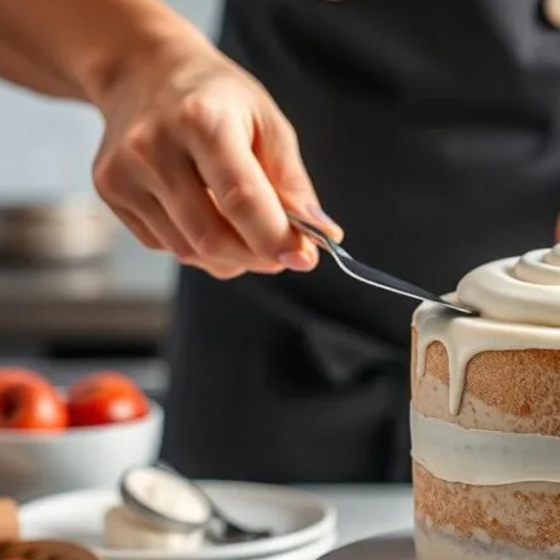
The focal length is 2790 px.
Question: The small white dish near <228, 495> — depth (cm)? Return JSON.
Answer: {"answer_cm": 143.3}

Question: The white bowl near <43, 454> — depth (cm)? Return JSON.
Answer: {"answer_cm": 151.5}

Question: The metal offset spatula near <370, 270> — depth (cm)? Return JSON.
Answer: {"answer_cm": 125.0}

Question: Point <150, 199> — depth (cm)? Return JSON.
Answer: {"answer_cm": 130.4}

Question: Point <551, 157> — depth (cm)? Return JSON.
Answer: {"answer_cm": 167.2}

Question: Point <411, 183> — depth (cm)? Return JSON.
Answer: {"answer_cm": 166.7}

